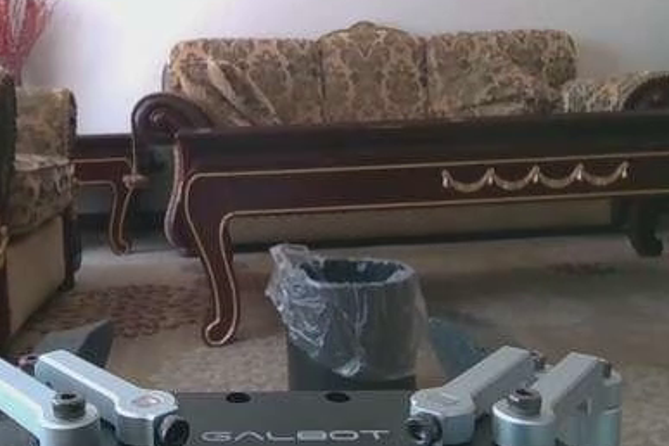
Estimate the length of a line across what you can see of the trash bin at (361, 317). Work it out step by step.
Actual size ≈ 22.8 cm
Edges: (282, 317), (424, 317)
Apparent size = 424 - 282 = 142 px
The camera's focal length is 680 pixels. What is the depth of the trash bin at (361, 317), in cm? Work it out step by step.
Distance = focal length · actual size / apparent size = 680 · 22.8 / 142 = 109.2 cm
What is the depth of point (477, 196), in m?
1.626
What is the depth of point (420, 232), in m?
2.807
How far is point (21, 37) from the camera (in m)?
3.506
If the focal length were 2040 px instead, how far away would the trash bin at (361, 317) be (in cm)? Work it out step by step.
Distance = focal length · actual size / apparent size = 2040 · 22.8 / 142 = 327.5 cm
